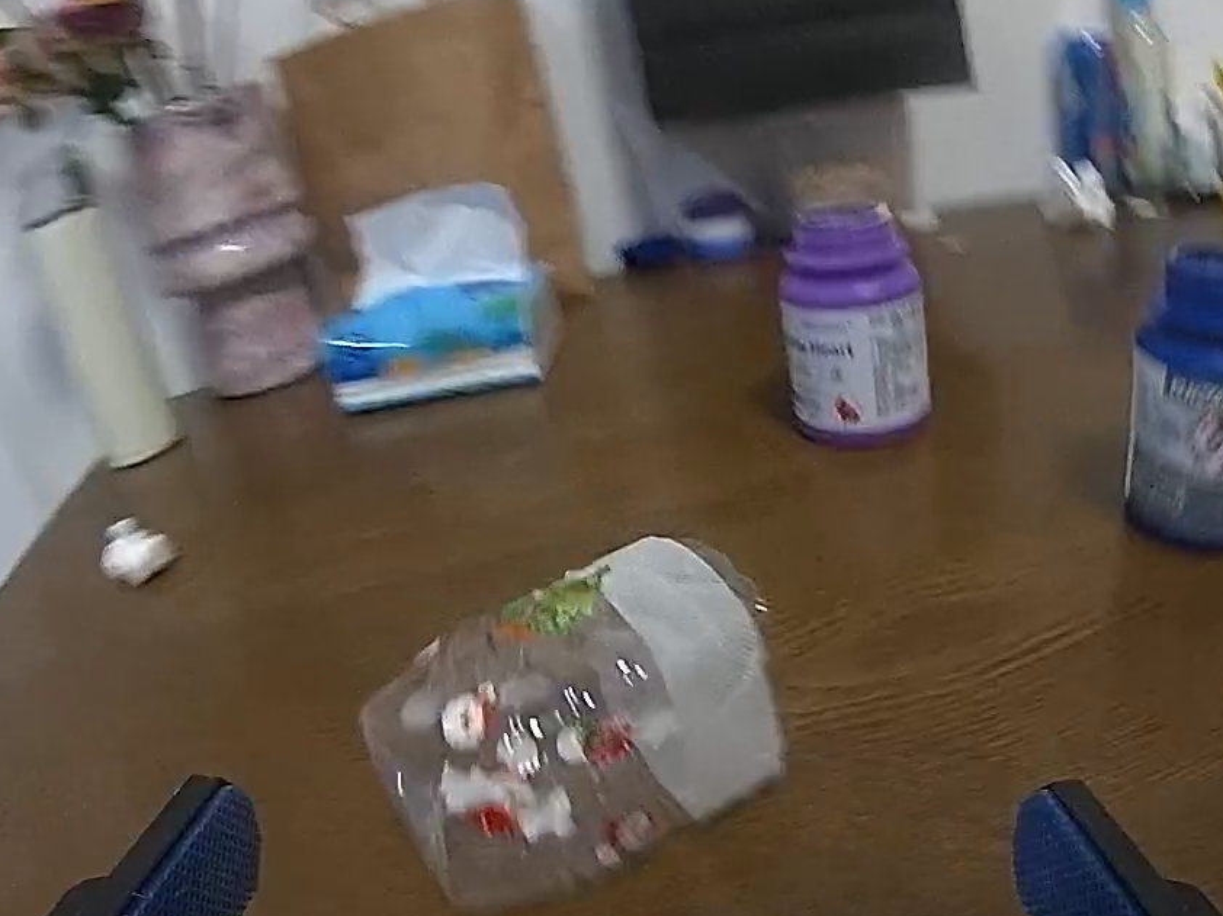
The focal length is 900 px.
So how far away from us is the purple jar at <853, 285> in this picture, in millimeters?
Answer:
Approximately 352 mm.
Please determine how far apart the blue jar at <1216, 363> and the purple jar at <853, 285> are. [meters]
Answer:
Approximately 0.155 m.
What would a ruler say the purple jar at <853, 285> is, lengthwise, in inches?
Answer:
Approximately 4.0 in.
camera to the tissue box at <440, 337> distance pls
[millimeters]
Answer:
Approximately 517 mm.
